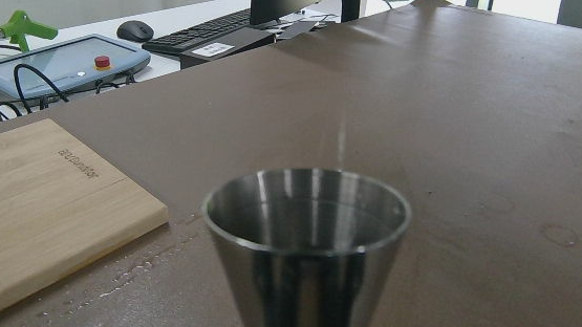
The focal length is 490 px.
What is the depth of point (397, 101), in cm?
67.9
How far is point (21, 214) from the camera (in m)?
0.412
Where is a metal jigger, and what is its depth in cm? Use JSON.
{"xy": [306, 238], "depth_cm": 13.4}
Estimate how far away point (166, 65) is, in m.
1.068
